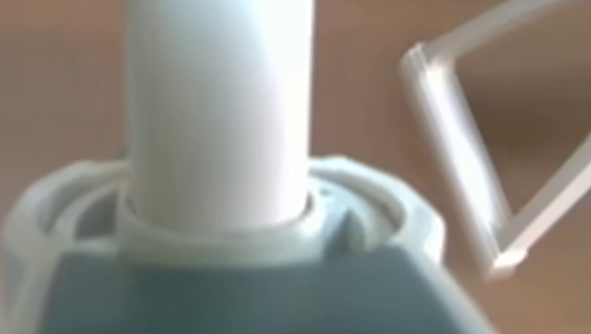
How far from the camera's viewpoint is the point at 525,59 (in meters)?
0.627

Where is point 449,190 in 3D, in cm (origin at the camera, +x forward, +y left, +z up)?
(52.9, -10.6, -1.5)

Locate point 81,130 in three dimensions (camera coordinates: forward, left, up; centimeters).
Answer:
(42.7, 13.1, 2.2)

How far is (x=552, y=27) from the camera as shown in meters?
0.659

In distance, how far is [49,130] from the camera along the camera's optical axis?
41.8 centimetres

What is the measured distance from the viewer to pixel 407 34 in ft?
1.905

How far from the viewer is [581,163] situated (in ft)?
1.429

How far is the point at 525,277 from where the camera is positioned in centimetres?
52.8

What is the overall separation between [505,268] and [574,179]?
0.102 meters

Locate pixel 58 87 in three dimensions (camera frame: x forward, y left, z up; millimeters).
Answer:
(432, 148, 49)

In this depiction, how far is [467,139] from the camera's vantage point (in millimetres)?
534

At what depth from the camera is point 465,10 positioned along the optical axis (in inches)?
24.51

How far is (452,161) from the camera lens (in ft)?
1.740
